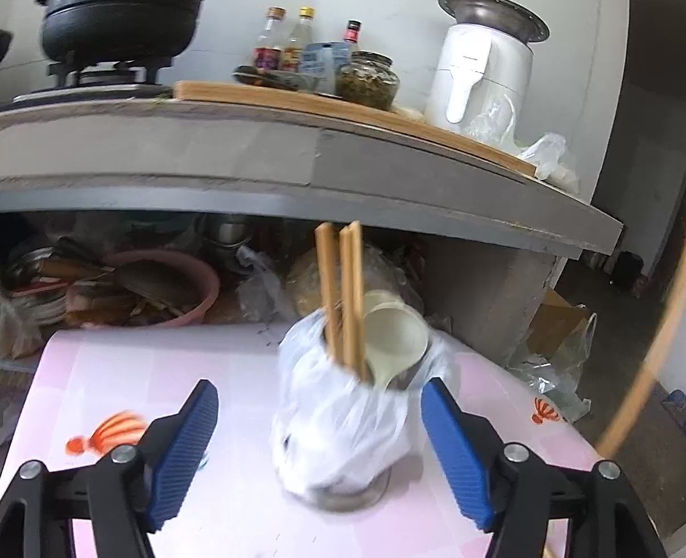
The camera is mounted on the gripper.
Query: Tell me which of the grey counter seen at (205, 163) and the white plastic bag seen at (347, 425) is more distant from the lens.
[A] the white plastic bag [B] the grey counter
Result: B
Query: How far back from the lens is the pink table seen at (137, 385)?
[A] 332 mm [B] 191 mm [C] 578 mm
Result: A
Query: How far do you reckon the grey counter seen at (205, 163) is from the pink basin seen at (210, 286)?
[A] 352 mm [B] 532 mm
Result: A
Query: please estimate depth for the pink basin seen at (210, 286)
[A] 1912 mm [B] 873 mm [C] 590 mm [D] 1292 mm
Result: C
Query: Depth of the pale ladle seen at (396, 336) from the viewer?
[A] 274 mm [B] 434 mm [C] 686 mm [D] 1085 mm
Result: A
Query: Please give distance of the white appliance seen at (484, 66) from the pink table seen at (137, 385).
[A] 181 mm [B] 379 mm [C] 1656 mm [D] 792 mm
Result: D
Query: Is pixel (594, 458) nearer to the point the photo was taken from than the white appliance seen at (484, 66)?
[A] No [B] Yes
Result: B
Query: What's the range from the camera to pixel (69, 57)?
[A] 290 mm [B] 66 mm [C] 609 mm [D] 138 mm
Result: A
